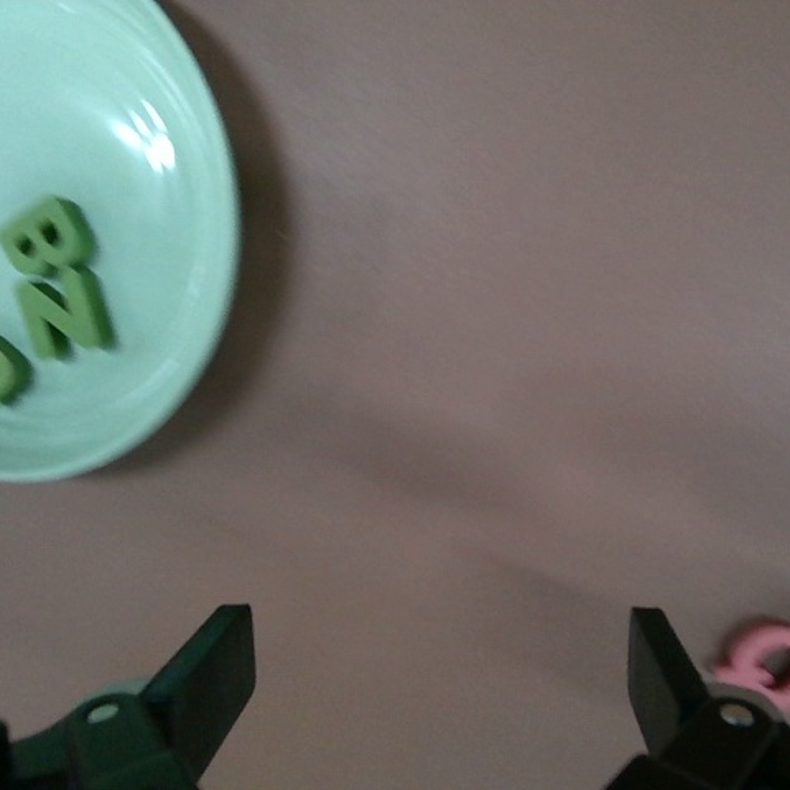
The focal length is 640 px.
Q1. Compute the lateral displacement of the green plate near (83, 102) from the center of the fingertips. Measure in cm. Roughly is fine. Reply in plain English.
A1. With respect to the gripper tips, the lateral displacement of the green plate near (83, 102) is 14 centimetres left.

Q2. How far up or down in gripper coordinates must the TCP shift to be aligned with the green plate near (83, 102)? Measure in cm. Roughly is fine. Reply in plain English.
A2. The up/down offset of the green plate near (83, 102) from the tool axis, in the gripper frame, is 17 centimetres up.

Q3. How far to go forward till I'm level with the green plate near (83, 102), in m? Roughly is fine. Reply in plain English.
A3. The approach-axis offset between the TCP and the green plate near (83, 102) is 0.09 metres.

